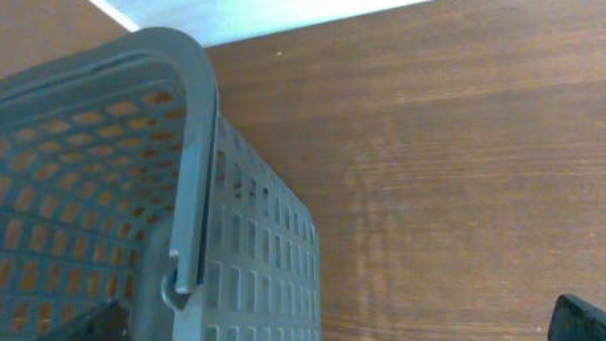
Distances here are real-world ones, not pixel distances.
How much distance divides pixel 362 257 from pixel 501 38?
0.305m

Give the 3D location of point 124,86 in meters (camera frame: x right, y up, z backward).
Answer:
(-0.123, 0.058, -0.309)

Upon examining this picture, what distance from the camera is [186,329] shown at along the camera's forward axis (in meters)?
0.213

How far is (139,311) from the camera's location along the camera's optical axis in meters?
0.506

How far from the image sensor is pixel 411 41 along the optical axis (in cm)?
54.4

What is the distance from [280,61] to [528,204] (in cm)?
39.0

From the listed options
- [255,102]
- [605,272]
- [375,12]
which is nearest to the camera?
[605,272]

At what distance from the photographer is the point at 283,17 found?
0.633 m

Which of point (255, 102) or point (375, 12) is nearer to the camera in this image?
point (375, 12)

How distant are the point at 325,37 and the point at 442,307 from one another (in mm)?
394

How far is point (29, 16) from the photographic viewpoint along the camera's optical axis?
1.896ft

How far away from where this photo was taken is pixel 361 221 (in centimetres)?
49.0

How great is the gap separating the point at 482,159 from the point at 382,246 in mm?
145

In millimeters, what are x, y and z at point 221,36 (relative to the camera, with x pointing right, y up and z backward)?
(-128, 213, -695)

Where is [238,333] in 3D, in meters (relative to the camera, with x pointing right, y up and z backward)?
(-0.038, -0.098, -0.261)

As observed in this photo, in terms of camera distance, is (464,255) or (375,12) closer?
(464,255)

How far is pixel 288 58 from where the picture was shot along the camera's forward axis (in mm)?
627

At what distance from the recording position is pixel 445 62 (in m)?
0.512

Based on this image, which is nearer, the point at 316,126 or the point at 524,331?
the point at 524,331

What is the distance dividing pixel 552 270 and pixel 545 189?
80 mm

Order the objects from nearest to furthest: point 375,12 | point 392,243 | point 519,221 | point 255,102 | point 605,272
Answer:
point 605,272 → point 519,221 → point 392,243 → point 375,12 → point 255,102

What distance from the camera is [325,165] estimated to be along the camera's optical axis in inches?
21.12

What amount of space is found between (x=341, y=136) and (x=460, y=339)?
26.9cm
